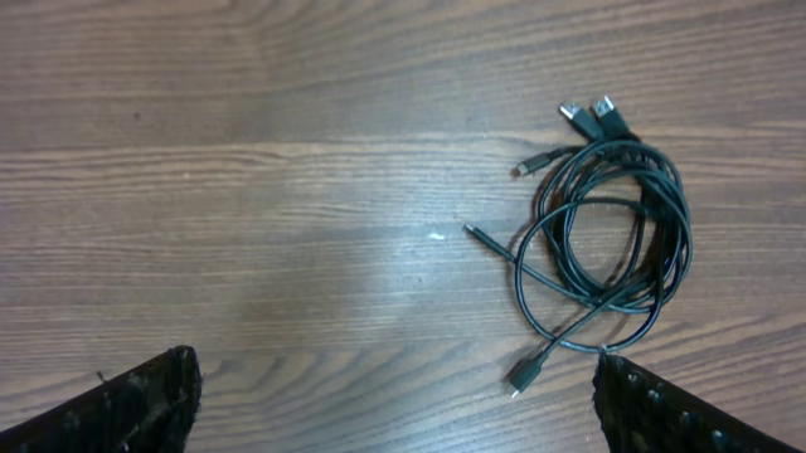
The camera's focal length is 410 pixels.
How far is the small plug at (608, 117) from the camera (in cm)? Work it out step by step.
Physical span ≈ 3.6 cm
Edge pixels: (598, 102), (622, 137)
Apparent span = √((622 - 598)² + (137 - 102)²) = 42 px
Distance from the camera = focal length × physical span / apparent span = 410 × 3.6 / 42 = 35.1 cm
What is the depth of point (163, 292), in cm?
30.3
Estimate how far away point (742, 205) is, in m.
0.34
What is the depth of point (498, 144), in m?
0.33
